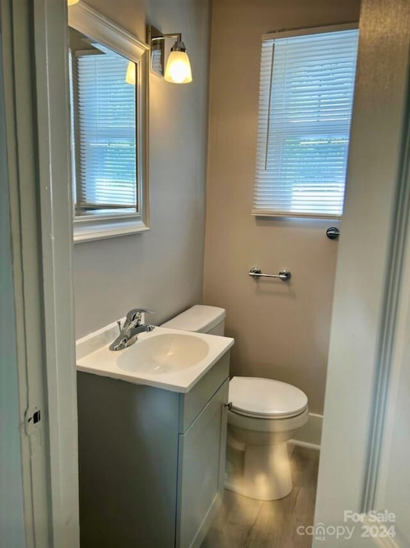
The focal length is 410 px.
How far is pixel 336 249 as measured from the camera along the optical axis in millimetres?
2227

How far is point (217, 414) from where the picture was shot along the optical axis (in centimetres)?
169

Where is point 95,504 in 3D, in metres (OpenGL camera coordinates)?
(-0.39, -0.83, -1.46)

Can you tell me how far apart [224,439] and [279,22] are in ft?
6.97

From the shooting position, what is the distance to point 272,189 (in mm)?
2305

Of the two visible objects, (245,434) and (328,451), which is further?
(245,434)

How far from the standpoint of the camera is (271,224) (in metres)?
2.34

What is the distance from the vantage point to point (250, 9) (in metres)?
2.19

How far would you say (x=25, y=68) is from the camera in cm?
59

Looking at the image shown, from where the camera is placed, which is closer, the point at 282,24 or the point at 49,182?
the point at 49,182

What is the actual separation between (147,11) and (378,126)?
1456mm

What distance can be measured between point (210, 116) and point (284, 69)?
47 centimetres

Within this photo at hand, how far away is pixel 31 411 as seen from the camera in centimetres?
67

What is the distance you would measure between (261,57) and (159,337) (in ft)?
5.28

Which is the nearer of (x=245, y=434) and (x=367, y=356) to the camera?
(x=367, y=356)

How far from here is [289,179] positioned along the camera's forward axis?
2.26 metres

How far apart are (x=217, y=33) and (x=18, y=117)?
2.05m

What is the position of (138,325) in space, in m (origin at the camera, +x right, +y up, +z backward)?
(-0.26, -0.20, -1.61)

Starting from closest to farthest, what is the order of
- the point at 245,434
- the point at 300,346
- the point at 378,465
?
the point at 378,465 < the point at 245,434 < the point at 300,346

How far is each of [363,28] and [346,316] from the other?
41 centimetres

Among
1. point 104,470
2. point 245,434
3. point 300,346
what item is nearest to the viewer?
point 104,470

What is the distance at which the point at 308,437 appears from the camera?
96.2 inches

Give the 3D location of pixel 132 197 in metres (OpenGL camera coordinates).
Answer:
(-0.30, 0.32, -1.67)
